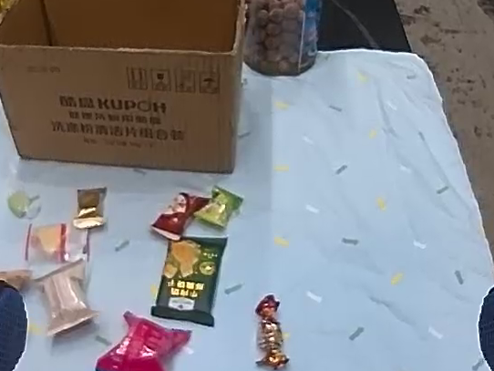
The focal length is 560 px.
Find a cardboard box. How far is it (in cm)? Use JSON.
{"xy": [123, 83], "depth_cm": 49.0}
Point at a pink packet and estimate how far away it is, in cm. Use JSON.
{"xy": [143, 352], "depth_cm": 38.8}
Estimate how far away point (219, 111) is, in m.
0.509
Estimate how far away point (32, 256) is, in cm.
48.1
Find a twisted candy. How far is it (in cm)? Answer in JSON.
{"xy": [271, 334], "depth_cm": 41.9}
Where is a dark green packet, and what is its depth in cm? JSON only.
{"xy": [191, 279], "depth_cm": 46.4}
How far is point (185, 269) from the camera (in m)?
0.471
